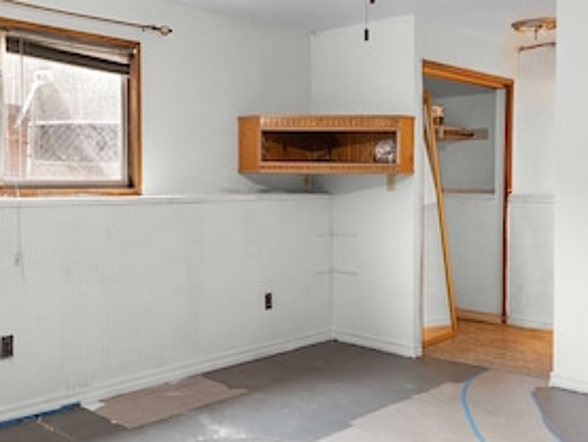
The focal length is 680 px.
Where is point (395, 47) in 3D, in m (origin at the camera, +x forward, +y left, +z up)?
(4.93, -0.67, 1.21)

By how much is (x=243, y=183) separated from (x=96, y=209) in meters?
1.40

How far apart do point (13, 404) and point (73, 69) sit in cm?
184

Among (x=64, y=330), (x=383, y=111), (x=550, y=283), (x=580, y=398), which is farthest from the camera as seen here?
(x=550, y=283)

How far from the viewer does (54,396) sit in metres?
3.44

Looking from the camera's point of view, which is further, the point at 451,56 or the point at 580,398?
the point at 451,56

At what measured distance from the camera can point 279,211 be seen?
15.9 ft

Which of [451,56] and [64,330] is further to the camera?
[451,56]

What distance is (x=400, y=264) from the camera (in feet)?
16.4

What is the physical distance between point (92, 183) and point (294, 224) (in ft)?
5.40

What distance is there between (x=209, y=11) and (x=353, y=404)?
8.47ft

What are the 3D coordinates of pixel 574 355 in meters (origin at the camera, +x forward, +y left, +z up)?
(4.37, -1.55, -0.76)

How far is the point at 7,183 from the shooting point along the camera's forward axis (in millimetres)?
3331

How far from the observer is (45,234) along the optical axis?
3347 millimetres

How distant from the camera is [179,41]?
13.9 ft

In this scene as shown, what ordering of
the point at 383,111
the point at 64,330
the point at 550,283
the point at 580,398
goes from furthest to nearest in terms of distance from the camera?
1. the point at 550,283
2. the point at 383,111
3. the point at 580,398
4. the point at 64,330

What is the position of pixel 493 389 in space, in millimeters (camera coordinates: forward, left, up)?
(4274, -1093, -954)

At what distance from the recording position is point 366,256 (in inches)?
203

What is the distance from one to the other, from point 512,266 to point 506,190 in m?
0.63

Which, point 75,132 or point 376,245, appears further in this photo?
point 376,245

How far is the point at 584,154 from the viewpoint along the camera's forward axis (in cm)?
429

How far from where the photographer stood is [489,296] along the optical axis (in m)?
6.25

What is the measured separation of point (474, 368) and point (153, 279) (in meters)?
2.16
